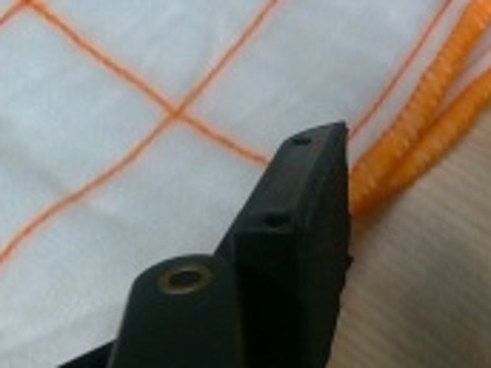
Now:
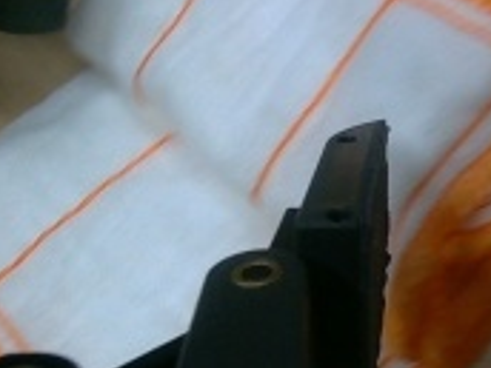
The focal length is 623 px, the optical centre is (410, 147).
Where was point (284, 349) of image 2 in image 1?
on the gripper
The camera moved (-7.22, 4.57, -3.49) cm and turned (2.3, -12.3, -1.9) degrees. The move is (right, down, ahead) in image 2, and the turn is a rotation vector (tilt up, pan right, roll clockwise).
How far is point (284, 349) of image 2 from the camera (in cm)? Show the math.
In image 1: it moves with the camera, so can't triangulate
Estimated depth: about 5.6 cm
